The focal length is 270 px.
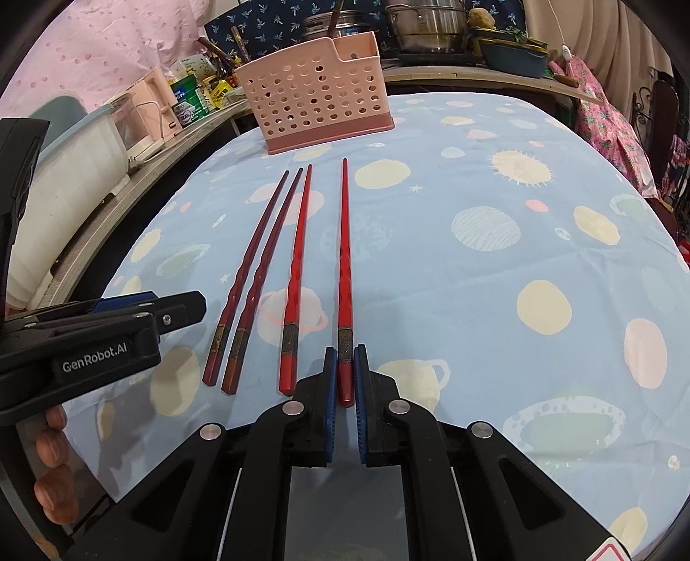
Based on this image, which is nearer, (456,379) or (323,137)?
(456,379)

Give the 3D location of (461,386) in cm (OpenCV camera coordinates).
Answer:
(5.2, 4.4, 10.8)

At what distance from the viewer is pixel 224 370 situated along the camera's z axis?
0.141 meters

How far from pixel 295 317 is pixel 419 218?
0.361 ft

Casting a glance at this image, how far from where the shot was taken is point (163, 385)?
14.5 cm

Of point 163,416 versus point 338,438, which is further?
point 163,416

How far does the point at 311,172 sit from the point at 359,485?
0.890 ft

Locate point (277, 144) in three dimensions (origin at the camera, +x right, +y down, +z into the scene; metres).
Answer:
(-0.100, -0.209, 0.336)

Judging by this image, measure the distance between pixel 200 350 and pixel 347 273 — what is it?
0.111 m

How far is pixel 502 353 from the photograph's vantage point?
0.111 meters

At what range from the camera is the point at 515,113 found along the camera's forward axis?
29.5cm

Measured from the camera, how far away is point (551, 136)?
0.757 feet

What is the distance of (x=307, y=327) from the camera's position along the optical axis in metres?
0.148

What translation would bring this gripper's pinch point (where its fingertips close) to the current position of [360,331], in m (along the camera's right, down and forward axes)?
(0.006, -0.015, 0.010)

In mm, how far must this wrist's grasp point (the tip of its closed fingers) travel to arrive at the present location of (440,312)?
54

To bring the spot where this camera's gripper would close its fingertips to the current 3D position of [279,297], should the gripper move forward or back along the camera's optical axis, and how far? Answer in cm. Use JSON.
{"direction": "forward", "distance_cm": 3.7}

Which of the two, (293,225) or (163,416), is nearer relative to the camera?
(163,416)

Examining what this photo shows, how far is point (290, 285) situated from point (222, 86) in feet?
3.631

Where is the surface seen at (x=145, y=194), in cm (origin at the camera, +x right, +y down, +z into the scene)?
(-36.5, -17.2, 36.0)

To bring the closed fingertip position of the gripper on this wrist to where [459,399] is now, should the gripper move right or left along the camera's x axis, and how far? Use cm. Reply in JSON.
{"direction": "right", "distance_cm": 4.9}

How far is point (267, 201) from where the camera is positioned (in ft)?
0.822

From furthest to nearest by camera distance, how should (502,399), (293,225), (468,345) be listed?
1. (293,225)
2. (468,345)
3. (502,399)

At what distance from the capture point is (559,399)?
0.086m

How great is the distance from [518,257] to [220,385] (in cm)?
19.5

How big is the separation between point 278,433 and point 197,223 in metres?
0.283

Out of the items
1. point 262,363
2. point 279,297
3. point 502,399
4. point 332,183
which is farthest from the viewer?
point 332,183

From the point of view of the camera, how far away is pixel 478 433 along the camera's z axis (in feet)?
0.201
